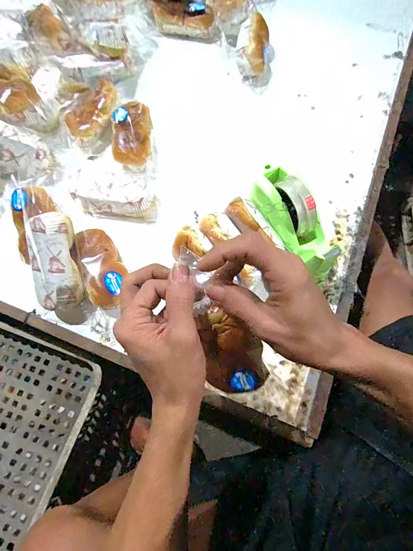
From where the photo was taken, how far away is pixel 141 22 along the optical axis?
2.233ft

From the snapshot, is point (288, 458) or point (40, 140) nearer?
point (288, 458)

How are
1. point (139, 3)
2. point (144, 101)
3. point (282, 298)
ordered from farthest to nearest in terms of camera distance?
1. point (139, 3)
2. point (144, 101)
3. point (282, 298)

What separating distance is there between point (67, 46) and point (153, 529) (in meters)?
0.796

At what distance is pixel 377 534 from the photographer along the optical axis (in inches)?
12.80

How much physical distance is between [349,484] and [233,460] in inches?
5.88

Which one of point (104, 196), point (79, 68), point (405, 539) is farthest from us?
point (79, 68)

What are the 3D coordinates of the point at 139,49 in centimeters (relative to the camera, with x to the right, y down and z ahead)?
(-15.5, -52.1, 65.8)

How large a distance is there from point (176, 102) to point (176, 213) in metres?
0.276

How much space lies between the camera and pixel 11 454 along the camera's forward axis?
574 mm

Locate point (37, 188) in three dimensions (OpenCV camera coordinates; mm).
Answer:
(-281, -144, 474)

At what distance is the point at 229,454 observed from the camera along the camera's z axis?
15.62 inches

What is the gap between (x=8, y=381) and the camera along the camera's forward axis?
2.012ft

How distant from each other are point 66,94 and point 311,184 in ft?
1.720

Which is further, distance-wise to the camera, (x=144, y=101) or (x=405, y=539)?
(x=144, y=101)

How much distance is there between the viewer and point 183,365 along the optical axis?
0.220 meters

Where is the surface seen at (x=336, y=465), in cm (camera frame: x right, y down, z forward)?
(17.5, 25.6, 38.5)

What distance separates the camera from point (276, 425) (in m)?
0.427

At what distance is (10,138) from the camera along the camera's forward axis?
483 mm

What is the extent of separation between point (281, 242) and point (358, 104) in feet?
1.341

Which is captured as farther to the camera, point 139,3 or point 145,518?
point 139,3

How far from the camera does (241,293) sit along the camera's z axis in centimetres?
22.4

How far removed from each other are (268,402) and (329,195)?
0.392 metres
